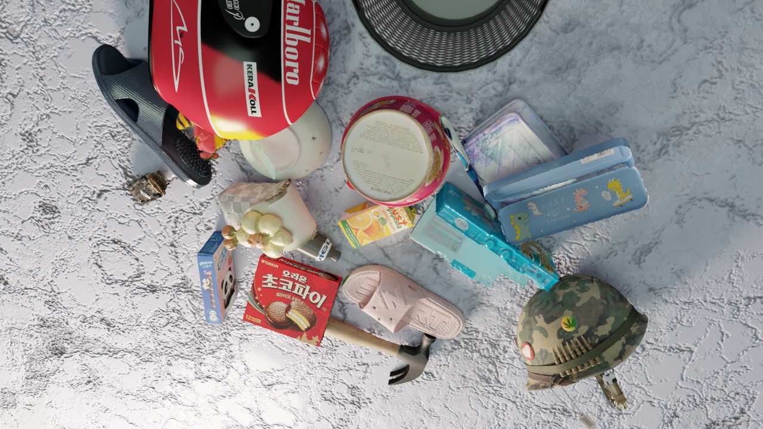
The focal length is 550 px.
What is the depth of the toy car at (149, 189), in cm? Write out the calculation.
Edges: (134, 198), (171, 179)
Real size across the line of sight ≈ 7.3 cm
Size in pixels = sqrt((171 - 134)^2 + (198 - 179)^2) = 42 px
Depth = focal length * real size / size in pixels = 550 * 7.3 / 42 = 95.6 cm
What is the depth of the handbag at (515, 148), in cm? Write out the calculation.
Edges: (472, 165), (552, 131)
Real size across the line of sight ≈ 13.4 cm
Size in pixels = sqrt((552 - 472)^2 + (165 - 131)^2) = 87 px
Depth = focal length * real size / size in pixels = 550 * 13.4 / 87 = 84.7 cm
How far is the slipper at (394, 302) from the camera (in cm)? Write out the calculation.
Edges: (349, 273), (455, 336)
Real size across the line of sight ≈ 22.5 cm
Size in pixels = sqrt((455 - 349)^2 + (336 - 273)^2) = 123 px
Depth = focal length * real size / size in pixels = 550 * 22.5 / 123 = 100.6 cm
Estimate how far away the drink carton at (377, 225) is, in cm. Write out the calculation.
Edges: (343, 233), (413, 207)
Real size across the line of sight ≈ 12.7 cm
Size in pixels = sqrt((413 - 343)^2 + (233 - 207)^2) = 75 px
Depth = focal length * real size / size in pixels = 550 * 12.7 / 75 = 93.1 cm
